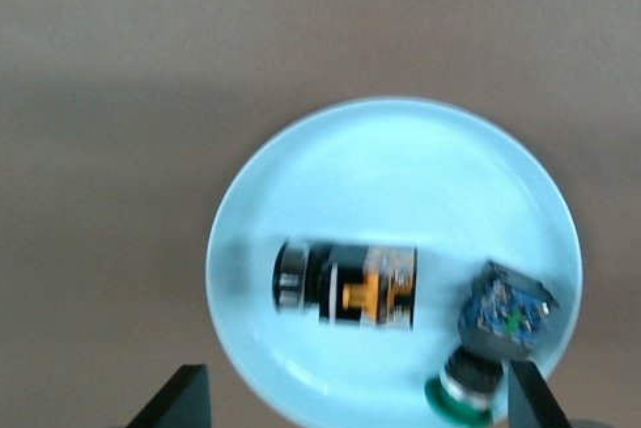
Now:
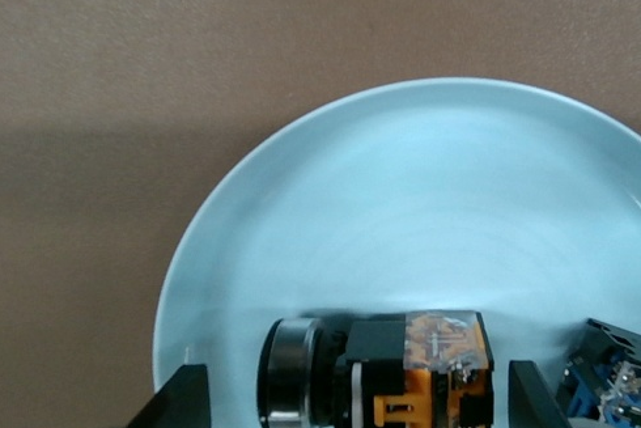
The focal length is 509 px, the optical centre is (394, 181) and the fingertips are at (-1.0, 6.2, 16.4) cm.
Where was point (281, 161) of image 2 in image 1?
[296, 142]
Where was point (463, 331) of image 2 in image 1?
[403, 258]
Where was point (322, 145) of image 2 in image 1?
[323, 133]
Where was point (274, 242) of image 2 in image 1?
[287, 191]
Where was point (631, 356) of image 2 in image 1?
[504, 281]
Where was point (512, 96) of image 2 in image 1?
[446, 113]
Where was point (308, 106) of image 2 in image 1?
[316, 106]
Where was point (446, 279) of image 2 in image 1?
[397, 225]
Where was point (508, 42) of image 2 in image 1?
[450, 73]
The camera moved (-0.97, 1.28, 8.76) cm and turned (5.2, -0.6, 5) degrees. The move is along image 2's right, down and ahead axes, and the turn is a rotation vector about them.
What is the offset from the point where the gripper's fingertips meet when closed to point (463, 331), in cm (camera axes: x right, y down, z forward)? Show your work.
In image 1: (403, 258)
Lens distortion: small
Corrected for the turn = (403, 258) rotated by (-5.2, 0.6, -5) degrees = (417, 305)
Disparity in x = 417 - 463 = -46 px
Pixels from centre = 417 - 394 = 23 px
Depth = (focal length · move right - pixels from centre · move ahead) / disparity = (509 · (-0.97) - 23 · 8.76) / (-46) = (-493.73 - 201.48) / (-46) = -695.21 / (-46) = 15.1 cm
Right of the camera = (x - centre x) · depth / focal length = (463 - 394) · 15.1 / 509 = 2.0 cm
Down from the camera = (y - centre y) · depth / focal length = (331 - 181) · 15.1 / 509 = 4.4 cm
Offset = (right, down, depth) - fingertips = (2.0, 4.4, 15.1) - (-1.0, 6.2, 16.4) = (3.0, -1.8, -1.3) cm
Between the fingers? maybe
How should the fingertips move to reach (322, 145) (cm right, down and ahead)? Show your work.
In image 1: (323, 133)
Lens distortion: small
Corrected for the turn = (323, 133) rotated by (-5.2, 0.6, -5) degrees = (327, 185)
Disparity in y = 185 - 145 = 40 px
Pixels from centre = 185 - 181 = 4 px
Depth = (focal length · move down - pixels from centre · move ahead) / disparity = (509 · 1.28 - 4 · 8.76) / 40 = (651.52 - 35.04) / 40 = 616.48 / 40 = 15.4 cm
Right of the camera = (x - centre x) · depth / focal length = (322 - 394) · 15.4 / 509 = -2.2 cm
Down from the camera = (y - centre y) · depth / focal length = (145 - 181) · 15.4 / 509 = -1.1 cm
Offset = (right, down, depth) - fingertips = (-2.2, -1.1, 15.4) - (-1.0, 6.2, 16.4) = (-1.2, -7.3, -1.0) cm
Between the fingers? no
